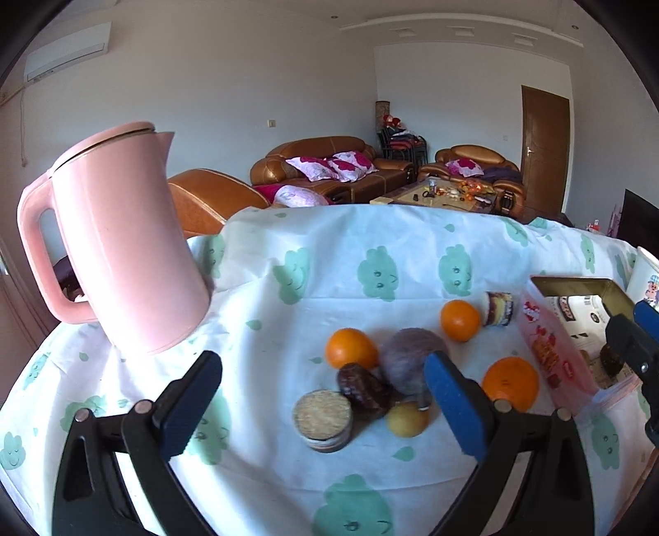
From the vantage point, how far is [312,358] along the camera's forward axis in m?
0.200

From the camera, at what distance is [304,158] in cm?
232.2

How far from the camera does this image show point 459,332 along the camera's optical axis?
0.189m

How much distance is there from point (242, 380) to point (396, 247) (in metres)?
0.214

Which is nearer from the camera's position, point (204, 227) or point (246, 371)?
point (246, 371)

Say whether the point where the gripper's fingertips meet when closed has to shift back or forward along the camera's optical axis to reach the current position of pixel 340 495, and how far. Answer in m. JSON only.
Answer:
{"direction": "back", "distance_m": 0.023}

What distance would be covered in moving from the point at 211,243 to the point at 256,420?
230 millimetres

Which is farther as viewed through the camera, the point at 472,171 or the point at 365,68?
the point at 365,68

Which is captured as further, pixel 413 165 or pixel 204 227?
pixel 413 165

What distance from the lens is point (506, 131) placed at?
8.697 feet

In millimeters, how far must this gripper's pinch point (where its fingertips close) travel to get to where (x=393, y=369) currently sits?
52

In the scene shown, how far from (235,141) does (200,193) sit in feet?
5.123

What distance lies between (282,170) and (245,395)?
2.417 metres

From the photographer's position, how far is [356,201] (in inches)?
89.36

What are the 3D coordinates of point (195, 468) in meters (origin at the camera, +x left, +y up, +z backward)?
(0.079, -0.115, -0.109)

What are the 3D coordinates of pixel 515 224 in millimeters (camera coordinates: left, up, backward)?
(-273, 81, -273)

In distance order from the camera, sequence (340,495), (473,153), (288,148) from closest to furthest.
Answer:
(340,495)
(288,148)
(473,153)

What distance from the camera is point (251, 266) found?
27.7 cm

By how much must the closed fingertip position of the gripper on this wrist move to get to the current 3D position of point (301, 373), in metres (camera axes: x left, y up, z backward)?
(0.016, -0.036, -0.056)

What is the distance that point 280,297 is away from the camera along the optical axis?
25.0 centimetres

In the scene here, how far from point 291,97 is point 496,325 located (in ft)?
10.503

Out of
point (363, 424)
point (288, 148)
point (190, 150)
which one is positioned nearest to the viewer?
point (363, 424)

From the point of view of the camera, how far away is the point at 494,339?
0.193 metres

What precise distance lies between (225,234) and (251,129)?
99.96 inches

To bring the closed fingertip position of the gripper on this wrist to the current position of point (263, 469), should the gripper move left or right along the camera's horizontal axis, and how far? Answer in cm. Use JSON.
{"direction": "left", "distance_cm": 3.6}

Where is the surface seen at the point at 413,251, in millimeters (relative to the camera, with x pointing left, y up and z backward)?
(-105, 35, -276)

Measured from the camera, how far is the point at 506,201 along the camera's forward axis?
96.76 inches
